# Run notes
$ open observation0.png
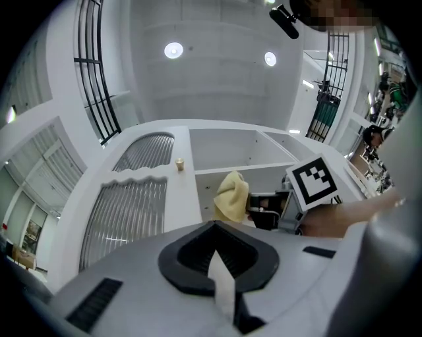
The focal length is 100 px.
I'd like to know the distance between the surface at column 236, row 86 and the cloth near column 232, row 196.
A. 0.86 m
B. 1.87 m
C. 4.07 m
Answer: C.
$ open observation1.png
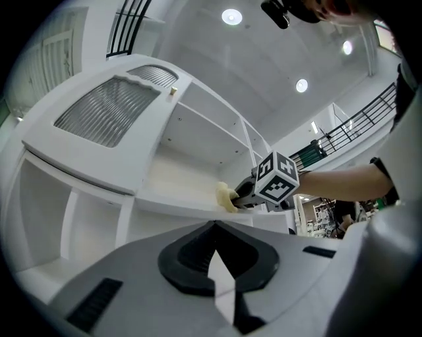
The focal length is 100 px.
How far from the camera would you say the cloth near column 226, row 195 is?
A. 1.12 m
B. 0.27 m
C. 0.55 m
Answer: B.
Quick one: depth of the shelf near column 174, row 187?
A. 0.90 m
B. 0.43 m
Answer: B.
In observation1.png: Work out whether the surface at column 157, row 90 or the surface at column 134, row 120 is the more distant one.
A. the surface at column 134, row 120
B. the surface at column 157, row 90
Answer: B.
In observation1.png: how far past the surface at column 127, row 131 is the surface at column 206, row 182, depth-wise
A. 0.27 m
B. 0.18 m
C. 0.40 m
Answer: C.
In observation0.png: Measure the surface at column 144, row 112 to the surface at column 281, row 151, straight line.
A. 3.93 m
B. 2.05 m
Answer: A.
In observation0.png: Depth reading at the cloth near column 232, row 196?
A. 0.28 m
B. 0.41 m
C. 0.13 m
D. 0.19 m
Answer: D.
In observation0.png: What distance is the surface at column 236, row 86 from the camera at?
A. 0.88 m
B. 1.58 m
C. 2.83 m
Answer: C.
